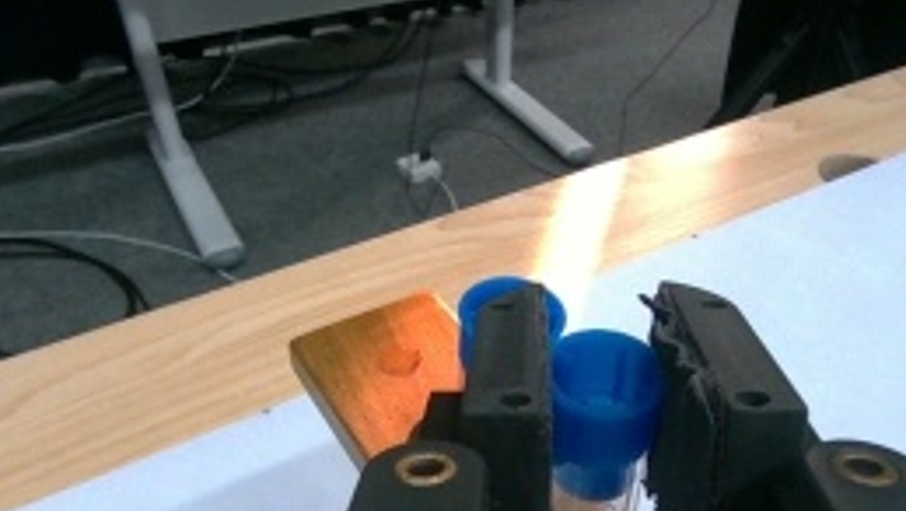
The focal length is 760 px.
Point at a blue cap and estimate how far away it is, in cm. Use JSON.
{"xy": [606, 376], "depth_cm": 9.9}
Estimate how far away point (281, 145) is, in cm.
161.3
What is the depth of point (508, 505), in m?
0.078
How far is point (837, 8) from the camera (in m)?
1.369
